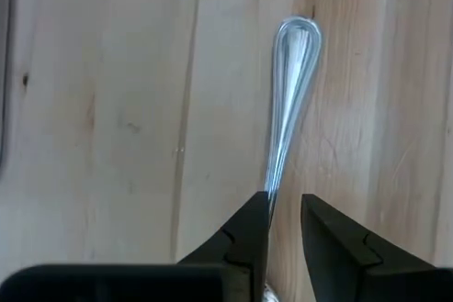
- Tell me the sideways distance I'd have to cover to line up with the spoon at (x=291, y=107).
- 0.5 cm to the right.
- From the tips of the fingers, how far forward along the approach axis is the spoon at (x=291, y=107)?
- 4.2 cm.
